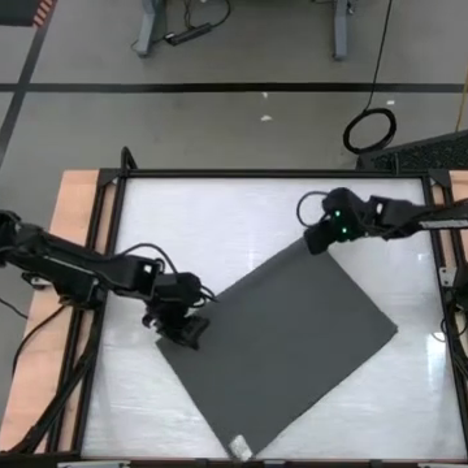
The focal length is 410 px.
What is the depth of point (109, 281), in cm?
76.2
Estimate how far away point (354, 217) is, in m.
0.851
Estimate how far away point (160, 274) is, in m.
0.820
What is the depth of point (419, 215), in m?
0.777
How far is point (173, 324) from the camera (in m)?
0.876
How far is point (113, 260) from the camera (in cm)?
77.4
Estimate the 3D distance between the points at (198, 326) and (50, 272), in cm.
31.7
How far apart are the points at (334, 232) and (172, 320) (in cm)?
41.0
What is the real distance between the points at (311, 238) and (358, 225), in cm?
10.9
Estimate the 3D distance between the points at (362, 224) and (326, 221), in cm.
16.1
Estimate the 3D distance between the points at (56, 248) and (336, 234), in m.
0.576
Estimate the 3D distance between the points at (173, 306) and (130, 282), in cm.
12.3
